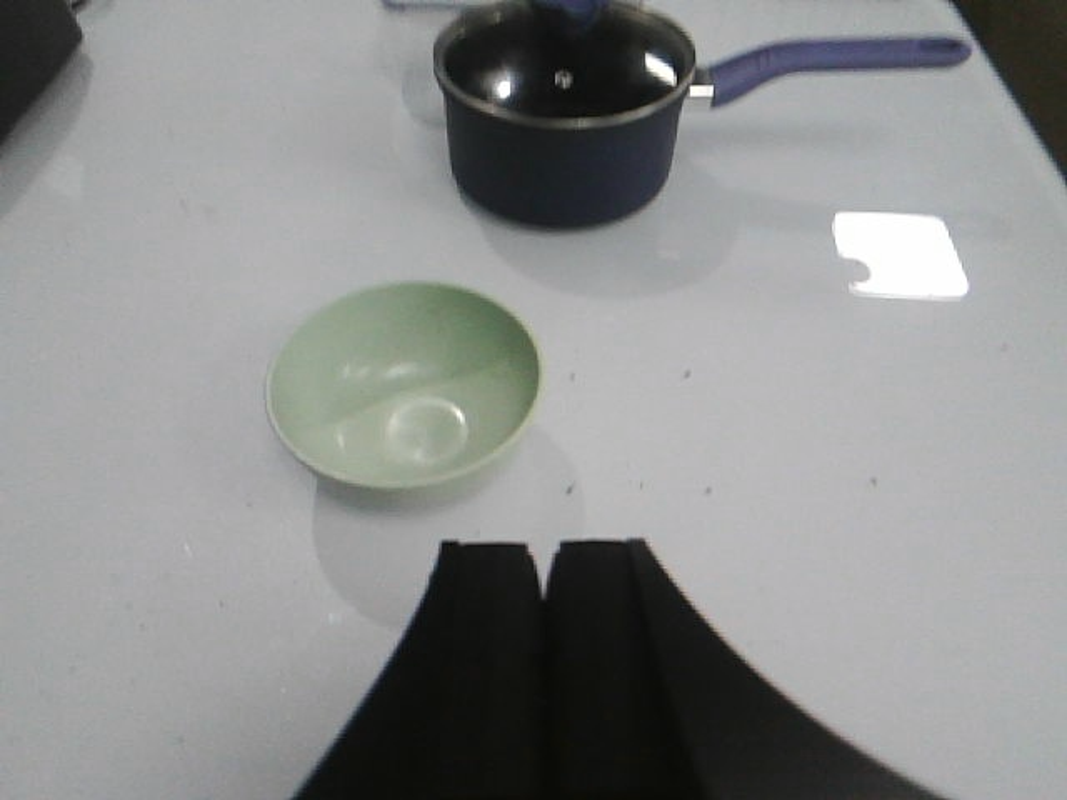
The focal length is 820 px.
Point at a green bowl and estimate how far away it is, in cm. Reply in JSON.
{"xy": [409, 382], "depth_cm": 47.6}
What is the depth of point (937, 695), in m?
0.364
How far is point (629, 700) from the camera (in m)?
0.086
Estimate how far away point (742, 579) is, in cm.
39.7
